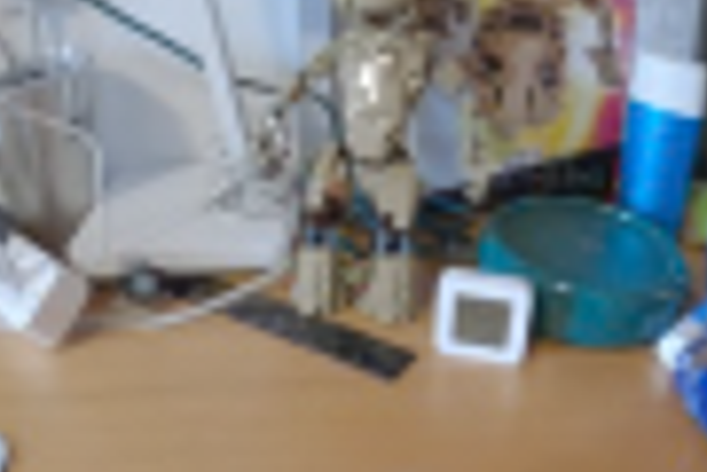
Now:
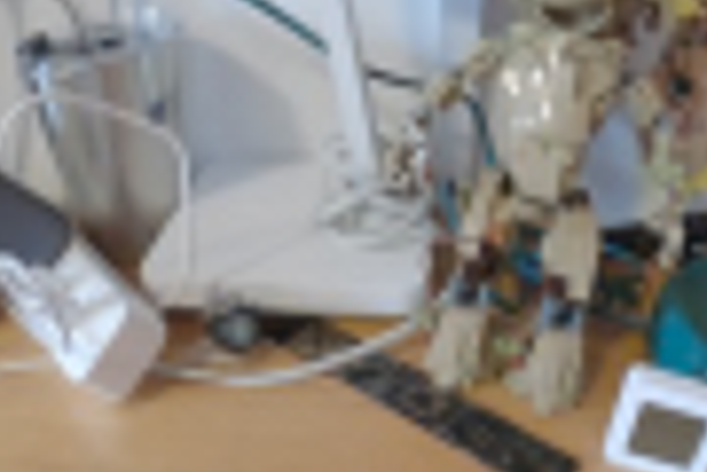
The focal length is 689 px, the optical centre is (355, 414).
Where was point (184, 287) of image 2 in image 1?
[101, 260]
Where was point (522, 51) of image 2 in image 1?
[349, 50]
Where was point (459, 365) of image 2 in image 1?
[317, 294]
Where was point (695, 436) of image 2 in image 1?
[504, 319]
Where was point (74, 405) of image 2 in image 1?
[19, 353]
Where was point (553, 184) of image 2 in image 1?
[379, 147]
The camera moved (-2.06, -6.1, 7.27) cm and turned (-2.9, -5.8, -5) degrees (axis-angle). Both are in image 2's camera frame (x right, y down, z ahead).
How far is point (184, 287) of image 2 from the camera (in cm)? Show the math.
Same point in image 1: (101, 260)
Lens distortion: too large to triangulate
Depth ≈ 31.1 cm
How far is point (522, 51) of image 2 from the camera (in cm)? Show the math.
Same point in image 1: (349, 50)
Lens distortion: too large to triangulate
Depth ≈ 25.1 cm
